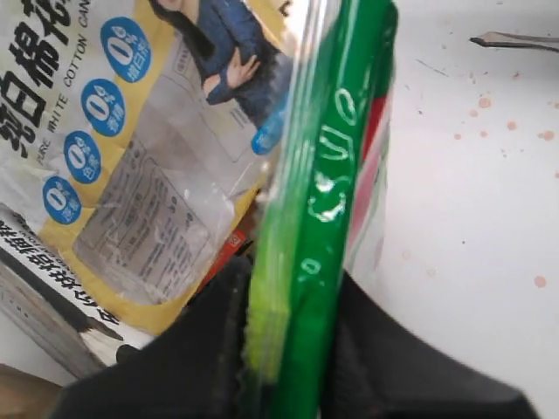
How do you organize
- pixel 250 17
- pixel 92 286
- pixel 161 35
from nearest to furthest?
pixel 250 17 → pixel 161 35 → pixel 92 286

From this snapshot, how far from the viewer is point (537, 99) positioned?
0.371m

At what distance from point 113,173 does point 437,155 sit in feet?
0.841

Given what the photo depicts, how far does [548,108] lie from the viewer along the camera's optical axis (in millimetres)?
369

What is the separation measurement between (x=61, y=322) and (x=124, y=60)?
5.63 inches

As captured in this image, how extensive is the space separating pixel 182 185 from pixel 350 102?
0.594 feet

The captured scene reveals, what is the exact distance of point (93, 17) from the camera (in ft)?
0.684

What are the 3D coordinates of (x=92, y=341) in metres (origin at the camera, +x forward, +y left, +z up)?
(0.233, 0.100, -0.081)

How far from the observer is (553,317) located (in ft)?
1.084

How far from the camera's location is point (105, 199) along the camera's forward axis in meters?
0.269

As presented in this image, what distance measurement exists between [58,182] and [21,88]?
2.33 inches

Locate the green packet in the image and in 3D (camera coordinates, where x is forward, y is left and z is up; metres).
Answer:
[323,201], at (0.087, -0.009, -0.002)

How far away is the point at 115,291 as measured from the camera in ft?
0.889

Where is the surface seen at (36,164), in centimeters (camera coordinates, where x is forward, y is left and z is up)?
(27.2, 15.1, 1.6)

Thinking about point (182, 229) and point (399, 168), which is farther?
point (399, 168)

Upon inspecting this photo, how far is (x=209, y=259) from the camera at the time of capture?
25.5 cm

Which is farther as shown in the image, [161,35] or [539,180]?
[539,180]

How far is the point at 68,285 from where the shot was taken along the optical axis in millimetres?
267
